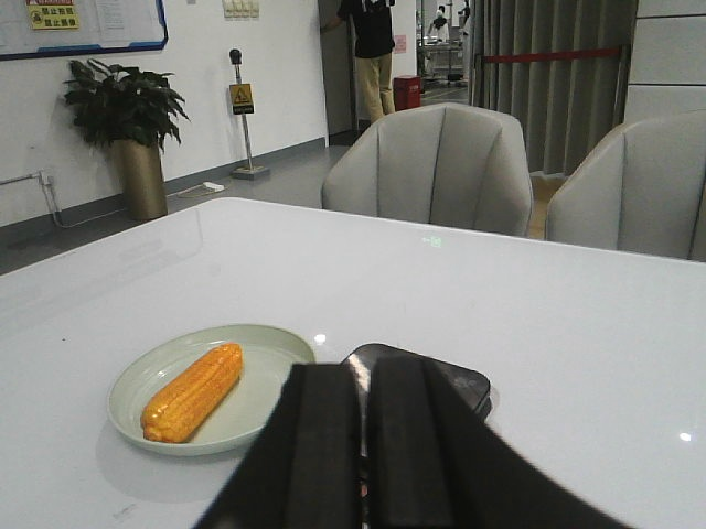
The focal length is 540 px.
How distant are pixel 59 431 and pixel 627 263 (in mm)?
740

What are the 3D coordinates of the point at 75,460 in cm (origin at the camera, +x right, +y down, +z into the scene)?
(-23.7, 18.0, 47.3)

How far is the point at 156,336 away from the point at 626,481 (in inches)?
20.29

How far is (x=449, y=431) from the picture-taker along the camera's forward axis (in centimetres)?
8.8

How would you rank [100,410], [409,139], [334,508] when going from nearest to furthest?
1. [334,508]
2. [100,410]
3. [409,139]

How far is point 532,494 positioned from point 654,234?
1139mm

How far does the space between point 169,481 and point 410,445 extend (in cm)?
41.9

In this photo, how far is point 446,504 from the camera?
0.255ft

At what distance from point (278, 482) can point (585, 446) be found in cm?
44.7

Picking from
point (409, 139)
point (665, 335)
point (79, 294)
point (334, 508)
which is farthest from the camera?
point (409, 139)

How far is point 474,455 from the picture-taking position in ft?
0.27

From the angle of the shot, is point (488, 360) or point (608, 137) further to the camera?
point (608, 137)

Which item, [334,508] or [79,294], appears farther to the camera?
[79,294]

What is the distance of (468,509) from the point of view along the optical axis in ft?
0.24

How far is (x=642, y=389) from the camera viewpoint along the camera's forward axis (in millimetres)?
521

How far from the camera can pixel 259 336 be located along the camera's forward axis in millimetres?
608

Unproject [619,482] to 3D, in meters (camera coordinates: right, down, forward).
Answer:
(0.206, 0.176, 0.419)

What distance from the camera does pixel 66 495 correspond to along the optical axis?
43.8 cm

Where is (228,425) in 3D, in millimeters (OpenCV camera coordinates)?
(-109, 157, 491)

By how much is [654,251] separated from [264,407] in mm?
883

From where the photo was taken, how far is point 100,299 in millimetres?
775

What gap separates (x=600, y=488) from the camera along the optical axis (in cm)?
41.4

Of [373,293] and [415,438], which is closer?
[415,438]
